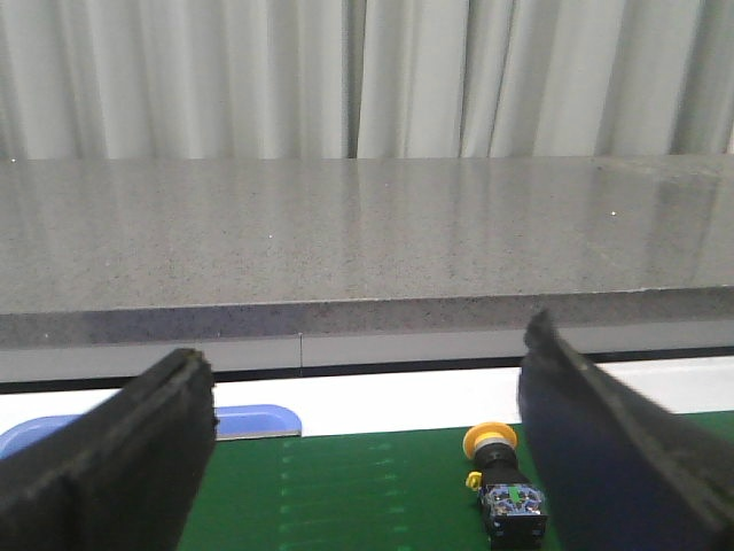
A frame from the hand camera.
The z-distance from the camera to the point at column 462, row 218 is 82.9 cm.
Looking through the camera, the point at column 541, row 152 is about 122.7 cm away.
Measured in 3D, the distance from the point at column 462, row 218 to the point at column 51, row 35 is 83.6 cm.
Of the point at column 439, row 341 and the point at column 153, row 96, the one in front from the camera's view is the point at column 439, row 341.
